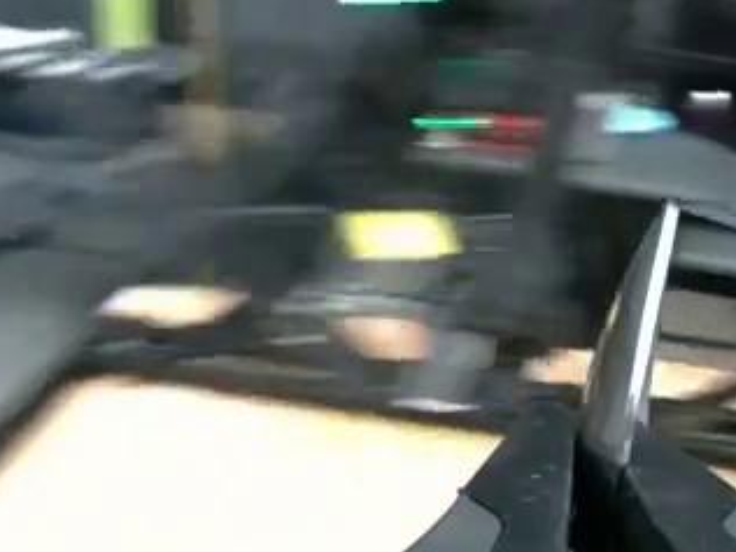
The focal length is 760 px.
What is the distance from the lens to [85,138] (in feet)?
9.81

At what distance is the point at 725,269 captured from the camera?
891 mm

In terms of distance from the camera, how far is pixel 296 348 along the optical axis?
2.364 feet

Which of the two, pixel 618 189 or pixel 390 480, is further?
pixel 618 189

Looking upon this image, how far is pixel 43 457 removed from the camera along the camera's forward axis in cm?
58.8

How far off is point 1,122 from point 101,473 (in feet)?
8.76

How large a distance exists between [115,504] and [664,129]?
0.93 m

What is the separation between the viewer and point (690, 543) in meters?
0.06

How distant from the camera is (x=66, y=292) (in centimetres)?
256.1

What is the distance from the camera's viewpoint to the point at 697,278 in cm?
90.6

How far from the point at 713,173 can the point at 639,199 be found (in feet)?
1.07

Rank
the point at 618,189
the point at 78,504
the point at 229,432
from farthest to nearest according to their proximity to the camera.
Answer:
1. the point at 618,189
2. the point at 229,432
3. the point at 78,504

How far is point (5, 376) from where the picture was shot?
2.13 meters

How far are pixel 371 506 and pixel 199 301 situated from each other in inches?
12.65

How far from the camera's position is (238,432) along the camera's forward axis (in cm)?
62.7

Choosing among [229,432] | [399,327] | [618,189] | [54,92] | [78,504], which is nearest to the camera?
[78,504]

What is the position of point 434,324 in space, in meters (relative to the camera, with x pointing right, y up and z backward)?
(0.069, -0.050, -0.754)

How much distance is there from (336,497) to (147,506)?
13.1 cm

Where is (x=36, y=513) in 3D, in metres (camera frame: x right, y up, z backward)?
(-0.220, -0.161, -0.537)

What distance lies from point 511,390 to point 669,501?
611 mm

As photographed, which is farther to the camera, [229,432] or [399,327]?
[399,327]

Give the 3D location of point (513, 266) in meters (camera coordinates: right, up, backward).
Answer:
(0.117, 0.007, -0.589)

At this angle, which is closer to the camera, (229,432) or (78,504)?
(78,504)
